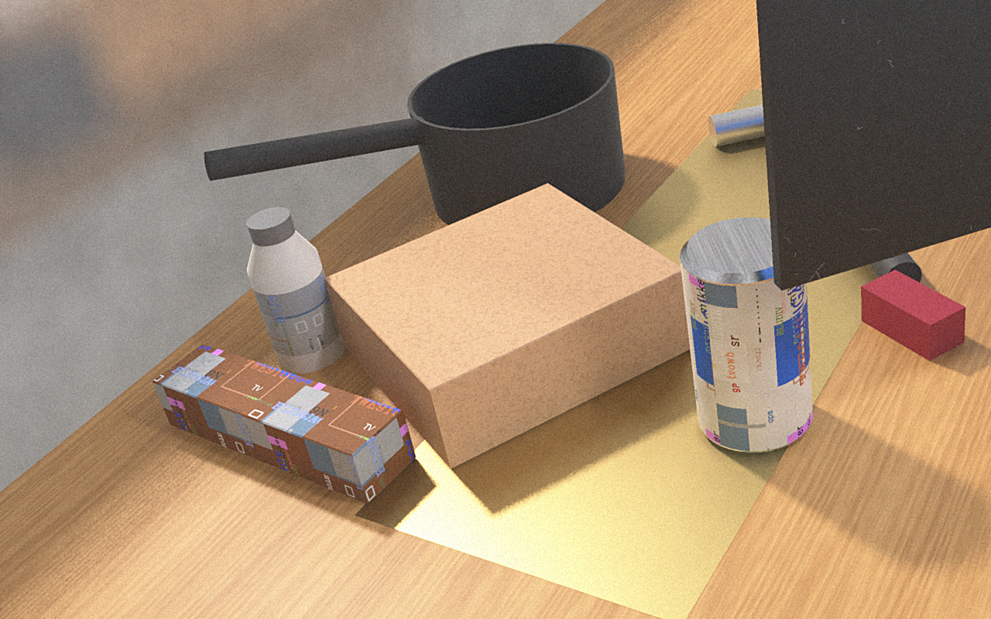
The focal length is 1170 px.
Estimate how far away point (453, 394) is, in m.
0.68
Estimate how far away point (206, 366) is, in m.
0.78
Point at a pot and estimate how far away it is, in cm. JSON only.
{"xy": [489, 155], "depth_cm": 89.3}
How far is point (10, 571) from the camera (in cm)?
70.2
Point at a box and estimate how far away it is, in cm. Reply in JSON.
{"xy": [287, 421], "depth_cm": 71.2}
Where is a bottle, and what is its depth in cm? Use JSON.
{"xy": [292, 293], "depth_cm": 78.9}
